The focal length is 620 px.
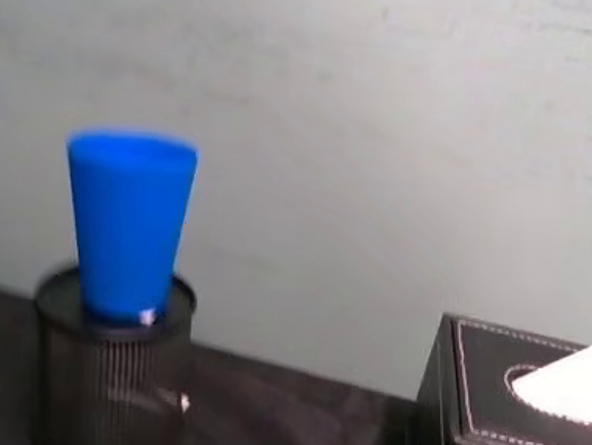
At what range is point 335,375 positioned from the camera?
0.753 meters

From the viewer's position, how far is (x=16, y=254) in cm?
80.8

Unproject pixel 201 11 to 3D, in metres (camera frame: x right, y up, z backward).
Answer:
(-0.099, 0.218, -0.656)

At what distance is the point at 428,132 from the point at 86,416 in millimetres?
458

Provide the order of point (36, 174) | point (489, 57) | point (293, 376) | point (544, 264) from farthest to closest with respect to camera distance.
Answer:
1. point (36, 174)
2. point (544, 264)
3. point (489, 57)
4. point (293, 376)

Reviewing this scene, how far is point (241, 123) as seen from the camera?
683mm

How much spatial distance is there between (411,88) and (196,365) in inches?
14.10

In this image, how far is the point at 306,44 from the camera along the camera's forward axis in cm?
64.2

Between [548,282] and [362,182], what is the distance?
22.2 cm

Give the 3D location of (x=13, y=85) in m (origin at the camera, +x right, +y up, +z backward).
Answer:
(-0.338, 0.164, -0.731)

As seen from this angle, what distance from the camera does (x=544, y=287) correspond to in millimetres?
664

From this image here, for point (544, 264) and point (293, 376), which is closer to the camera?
point (293, 376)

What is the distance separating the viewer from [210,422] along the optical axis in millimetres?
379

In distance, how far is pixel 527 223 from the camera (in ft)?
2.125

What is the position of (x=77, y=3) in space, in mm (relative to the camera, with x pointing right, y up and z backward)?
(-240, 240, -683)

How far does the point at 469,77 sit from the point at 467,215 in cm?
13.8

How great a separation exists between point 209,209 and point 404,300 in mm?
248

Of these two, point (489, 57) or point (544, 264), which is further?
point (544, 264)

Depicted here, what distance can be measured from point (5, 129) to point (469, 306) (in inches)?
23.31

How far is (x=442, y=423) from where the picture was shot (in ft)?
0.938

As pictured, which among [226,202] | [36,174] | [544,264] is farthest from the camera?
[36,174]

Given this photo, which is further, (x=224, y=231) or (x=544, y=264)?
(x=224, y=231)

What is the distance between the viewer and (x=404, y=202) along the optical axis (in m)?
0.669
